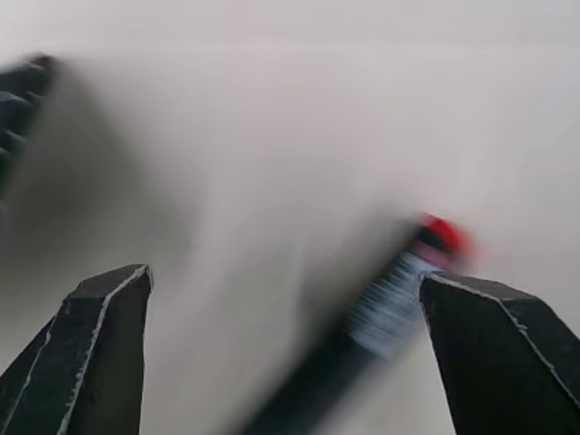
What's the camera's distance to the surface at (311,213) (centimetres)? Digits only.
17.4
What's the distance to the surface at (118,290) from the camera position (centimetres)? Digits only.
7.9
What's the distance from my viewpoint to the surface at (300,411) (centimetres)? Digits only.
14.3
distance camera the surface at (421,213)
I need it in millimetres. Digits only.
169
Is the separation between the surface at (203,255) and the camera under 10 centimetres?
no
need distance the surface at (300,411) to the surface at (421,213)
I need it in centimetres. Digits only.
6.6
